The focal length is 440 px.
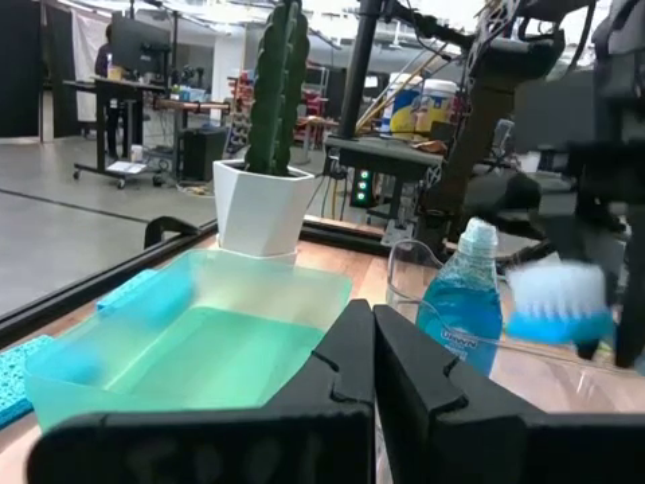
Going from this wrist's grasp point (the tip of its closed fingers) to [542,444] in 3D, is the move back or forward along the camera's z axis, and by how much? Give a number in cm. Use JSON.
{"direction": "back", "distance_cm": 7.3}

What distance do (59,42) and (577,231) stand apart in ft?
17.13

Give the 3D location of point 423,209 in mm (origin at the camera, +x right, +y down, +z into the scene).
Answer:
(168, -54, 713)

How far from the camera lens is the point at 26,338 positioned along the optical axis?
0.44 metres

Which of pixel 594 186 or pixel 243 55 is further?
pixel 243 55

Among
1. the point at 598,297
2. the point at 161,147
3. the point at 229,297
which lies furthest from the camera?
the point at 161,147

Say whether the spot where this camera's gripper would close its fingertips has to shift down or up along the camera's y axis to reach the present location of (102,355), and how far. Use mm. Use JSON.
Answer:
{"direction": "down", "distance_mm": 70}

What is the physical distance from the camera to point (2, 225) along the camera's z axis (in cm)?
272.0

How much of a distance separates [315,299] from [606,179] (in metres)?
0.34

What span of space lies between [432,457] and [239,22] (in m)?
5.02

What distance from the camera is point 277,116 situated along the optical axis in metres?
0.57

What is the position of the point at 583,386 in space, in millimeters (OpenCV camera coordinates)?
(274, 151, 442)

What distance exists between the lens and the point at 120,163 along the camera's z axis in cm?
390.1

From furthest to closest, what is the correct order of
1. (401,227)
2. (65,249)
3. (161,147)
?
(161,147) > (65,249) > (401,227)

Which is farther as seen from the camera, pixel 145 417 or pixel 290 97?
pixel 290 97

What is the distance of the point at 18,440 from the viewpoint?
0.30m

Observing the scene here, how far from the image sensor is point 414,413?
0.222ft

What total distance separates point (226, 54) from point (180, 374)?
473.9 centimetres

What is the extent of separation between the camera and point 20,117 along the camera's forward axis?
4.04m

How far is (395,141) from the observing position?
116.7 centimetres

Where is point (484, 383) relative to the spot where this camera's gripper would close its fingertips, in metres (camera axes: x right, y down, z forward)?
(0.011, 0.001, -0.044)

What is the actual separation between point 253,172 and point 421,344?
0.56 metres

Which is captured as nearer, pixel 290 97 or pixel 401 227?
pixel 290 97

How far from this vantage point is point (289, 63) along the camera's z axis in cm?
55.0

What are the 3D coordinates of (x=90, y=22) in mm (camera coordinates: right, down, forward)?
(-2272, -2156, 4327)

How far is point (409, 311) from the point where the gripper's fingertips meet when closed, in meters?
0.36

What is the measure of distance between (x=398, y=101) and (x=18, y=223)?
2606 mm
